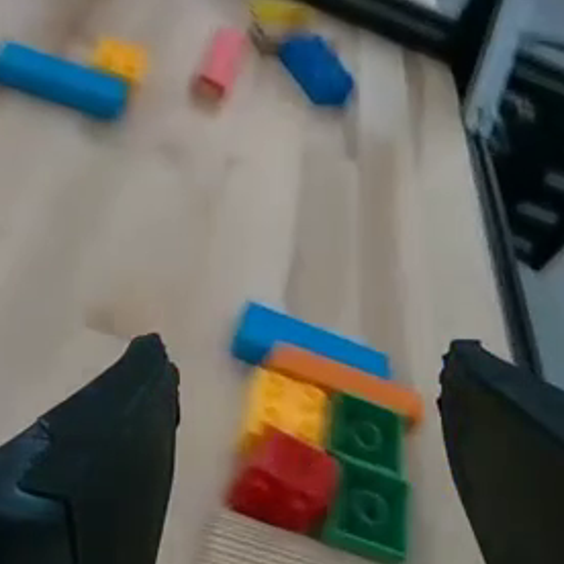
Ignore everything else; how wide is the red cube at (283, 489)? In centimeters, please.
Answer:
3.4
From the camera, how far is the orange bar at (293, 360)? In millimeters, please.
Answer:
291
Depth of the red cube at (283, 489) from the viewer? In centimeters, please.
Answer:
24.0
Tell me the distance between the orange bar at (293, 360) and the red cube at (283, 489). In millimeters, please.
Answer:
64
